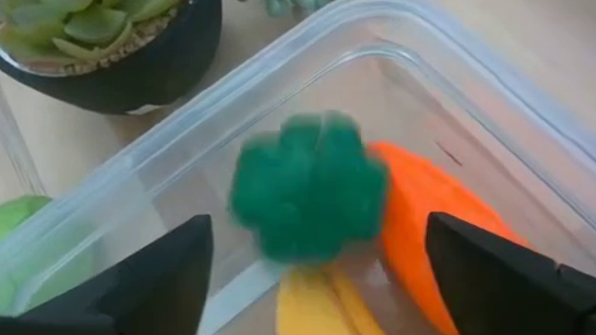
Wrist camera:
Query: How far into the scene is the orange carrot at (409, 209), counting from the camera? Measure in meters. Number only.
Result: 0.131
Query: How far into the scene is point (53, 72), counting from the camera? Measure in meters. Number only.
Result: 0.144
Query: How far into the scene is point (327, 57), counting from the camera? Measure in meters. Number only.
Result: 0.126
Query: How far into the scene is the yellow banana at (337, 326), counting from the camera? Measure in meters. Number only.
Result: 0.134
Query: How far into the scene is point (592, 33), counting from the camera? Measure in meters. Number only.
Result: 0.180
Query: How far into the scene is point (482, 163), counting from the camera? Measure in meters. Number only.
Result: 0.169
